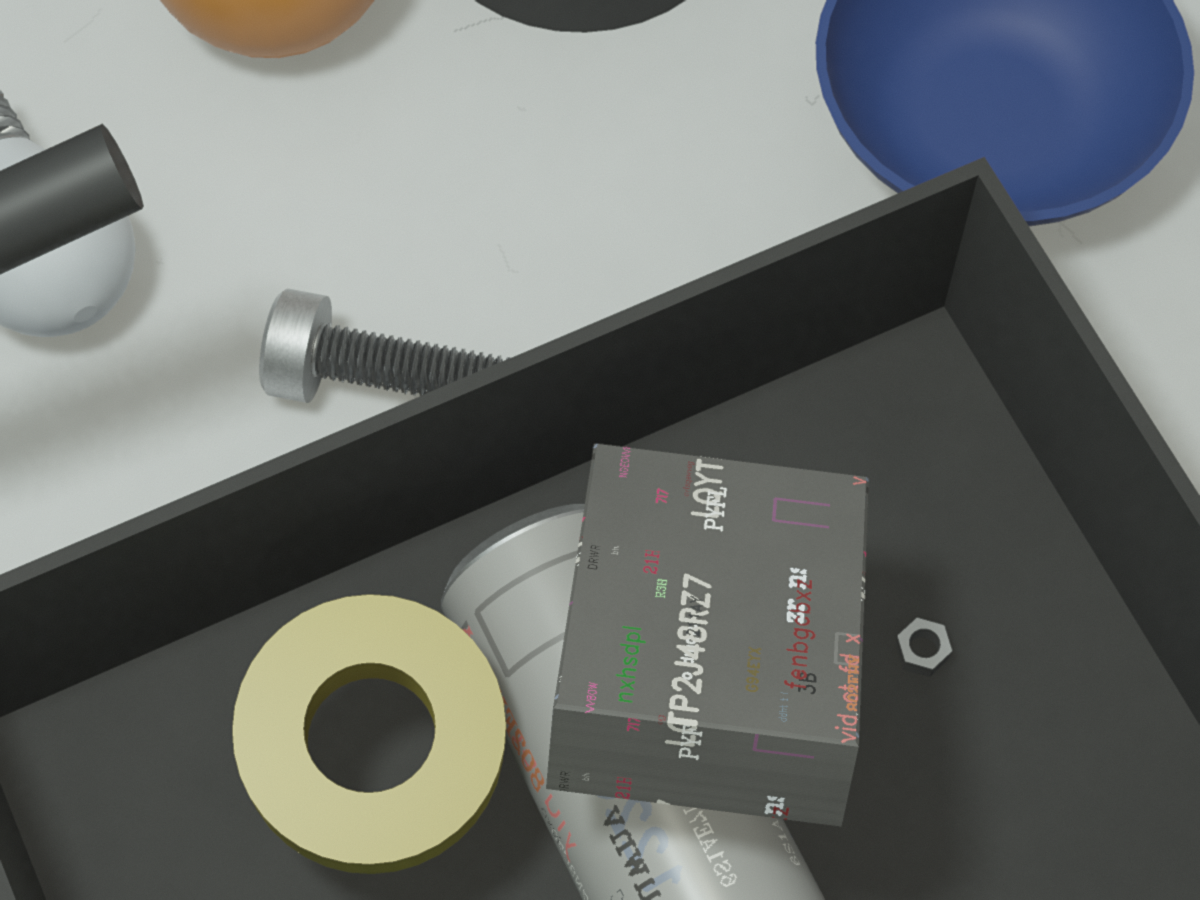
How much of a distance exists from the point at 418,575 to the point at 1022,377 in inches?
6.80

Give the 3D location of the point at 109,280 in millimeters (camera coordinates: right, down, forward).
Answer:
(-135, -47, 692)

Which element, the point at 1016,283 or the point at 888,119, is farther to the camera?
the point at 888,119

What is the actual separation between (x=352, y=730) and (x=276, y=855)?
0.04 metres

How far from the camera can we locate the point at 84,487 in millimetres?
699

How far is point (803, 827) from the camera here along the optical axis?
654 mm

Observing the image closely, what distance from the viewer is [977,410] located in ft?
2.31

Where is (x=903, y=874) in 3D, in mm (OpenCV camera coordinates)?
(78, 109, 649)

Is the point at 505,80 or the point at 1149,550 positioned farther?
the point at 505,80

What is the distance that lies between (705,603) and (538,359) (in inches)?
3.44

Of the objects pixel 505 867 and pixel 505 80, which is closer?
pixel 505 867

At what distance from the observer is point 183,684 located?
671 mm

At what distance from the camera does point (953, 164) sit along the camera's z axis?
0.74 m

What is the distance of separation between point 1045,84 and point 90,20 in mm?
289

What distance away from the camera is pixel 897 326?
0.72 metres

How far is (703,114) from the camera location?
0.75m

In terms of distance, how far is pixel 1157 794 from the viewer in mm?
658

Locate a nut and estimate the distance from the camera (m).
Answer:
(925, 632), 0.673 m

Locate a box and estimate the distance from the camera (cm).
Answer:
(714,637), 57.2 cm
